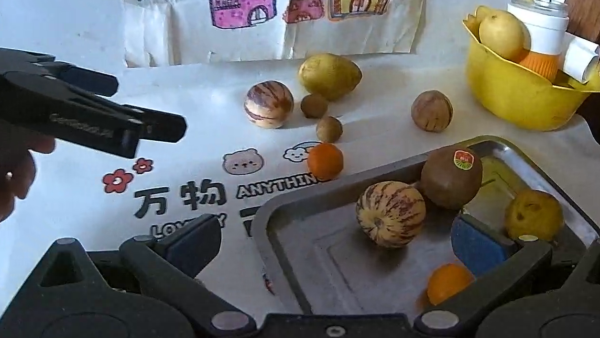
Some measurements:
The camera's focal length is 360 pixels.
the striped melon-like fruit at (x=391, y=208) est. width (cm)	5.1
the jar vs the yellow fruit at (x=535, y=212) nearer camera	yellow fruit
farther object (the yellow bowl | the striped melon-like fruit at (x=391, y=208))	yellow bowl
